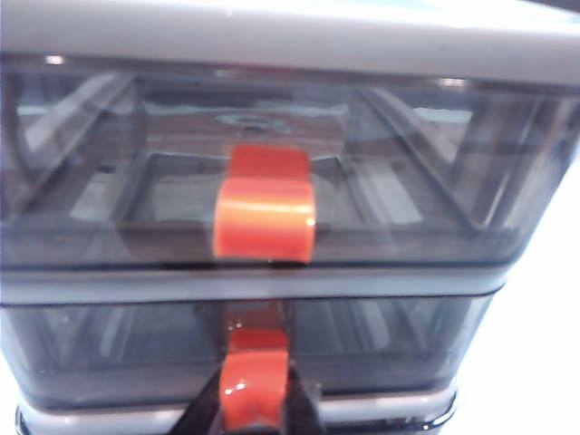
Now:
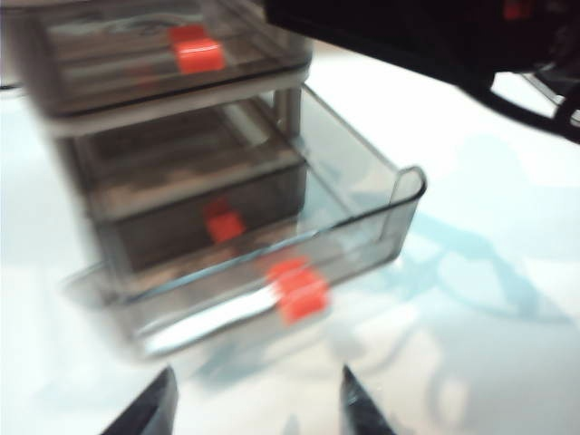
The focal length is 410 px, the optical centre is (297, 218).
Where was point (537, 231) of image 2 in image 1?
out of view
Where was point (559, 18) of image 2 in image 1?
moved
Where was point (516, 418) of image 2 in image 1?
out of view
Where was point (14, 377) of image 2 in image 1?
out of view
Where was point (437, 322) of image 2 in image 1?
out of view
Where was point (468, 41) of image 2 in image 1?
moved
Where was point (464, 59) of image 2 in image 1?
moved
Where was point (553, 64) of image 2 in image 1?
moved
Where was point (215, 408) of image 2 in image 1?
out of view
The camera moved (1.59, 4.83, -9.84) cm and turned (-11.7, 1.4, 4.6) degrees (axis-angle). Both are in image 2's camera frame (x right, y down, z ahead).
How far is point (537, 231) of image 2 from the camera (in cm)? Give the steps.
Same point in image 1: out of view, so can't triangulate
Depth by eye ≈ 28.1 cm
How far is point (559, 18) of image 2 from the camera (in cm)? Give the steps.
Same point in image 1: it moved, so can't triangulate
Depth by eye ≈ 11.7 cm
